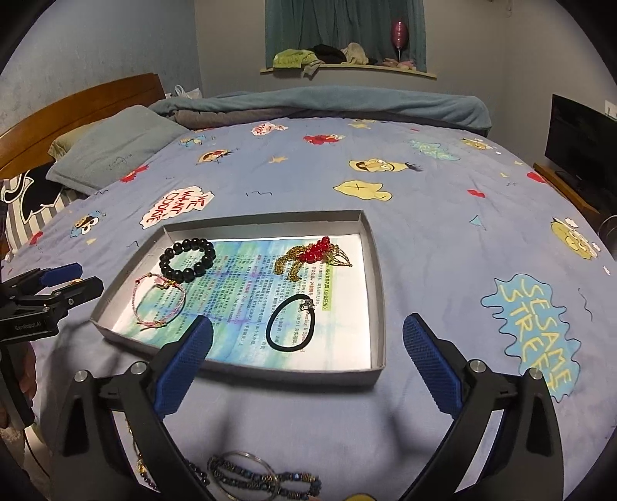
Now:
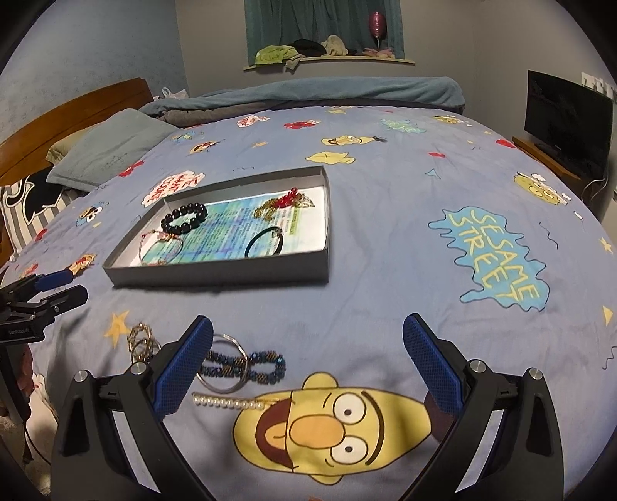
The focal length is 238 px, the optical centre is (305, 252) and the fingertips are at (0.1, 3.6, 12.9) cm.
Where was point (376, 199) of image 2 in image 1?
[424, 259]
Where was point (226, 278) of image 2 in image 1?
[246, 375]
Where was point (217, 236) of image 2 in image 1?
[228, 295]
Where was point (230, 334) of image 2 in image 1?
[254, 452]
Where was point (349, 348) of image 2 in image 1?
[397, 475]
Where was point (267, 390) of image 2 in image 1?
out of view
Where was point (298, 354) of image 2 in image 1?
[338, 477]
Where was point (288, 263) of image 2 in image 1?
[329, 376]
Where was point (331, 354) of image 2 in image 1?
[376, 480]
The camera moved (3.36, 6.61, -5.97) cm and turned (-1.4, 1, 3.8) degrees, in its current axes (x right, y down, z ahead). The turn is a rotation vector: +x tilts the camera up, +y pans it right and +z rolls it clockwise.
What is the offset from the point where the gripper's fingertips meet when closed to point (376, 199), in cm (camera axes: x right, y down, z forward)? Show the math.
Match in image 1: (424, 259)
Lens distortion: too large to triangulate
Depth: about 30.7 cm
Right of the camera: about 9.6 cm
Down from the camera: about -7.3 cm
From the fingertips = (right, down, depth) - fingertips = (9.6, -7.3, 30.7) - (0.1, 3.6, 12.9) = (9.5, -10.9, 17.8) cm
If I closed now, would that point be between the fingertips? no
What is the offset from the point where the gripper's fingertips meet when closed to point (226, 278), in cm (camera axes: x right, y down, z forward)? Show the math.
Match in image 1: (246, 375)
Lens distortion: too large to triangulate
Depth: about 21.5 cm
Right of the camera: about -7.4 cm
Down from the camera: about 2.4 cm
From the fingertips = (right, down, depth) - fingertips = (-7.4, 2.4, 21.5) - (0.1, 3.6, 12.9) = (-7.5, -1.2, 8.6) cm
If I closed now, would that point be between the fingertips? no
